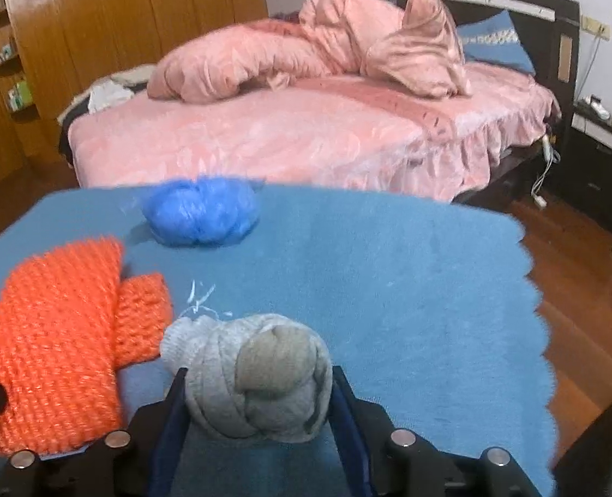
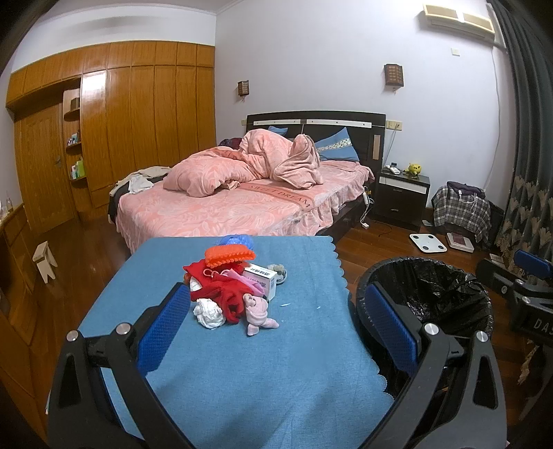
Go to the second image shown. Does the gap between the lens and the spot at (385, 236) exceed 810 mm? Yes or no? yes
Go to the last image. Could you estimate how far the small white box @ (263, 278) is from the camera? The scene depth at the small white box @ (263, 278) is 383 mm.
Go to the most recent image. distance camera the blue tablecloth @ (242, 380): The blue tablecloth @ (242, 380) lies at roughly 248 mm from the camera.
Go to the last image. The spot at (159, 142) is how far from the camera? The camera sees the spot at (159, 142) at a depth of 2689 mm.
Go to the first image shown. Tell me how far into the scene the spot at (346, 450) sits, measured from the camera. The camera's distance to the spot at (346, 450) comes out to 82 mm.
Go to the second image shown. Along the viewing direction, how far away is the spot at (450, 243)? The depth of the spot at (450, 243) is 1417 mm.
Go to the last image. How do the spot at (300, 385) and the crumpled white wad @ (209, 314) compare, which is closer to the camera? In the depth comparison of the spot at (300, 385) and the crumpled white wad @ (209, 314), the closer one is the spot at (300, 385).
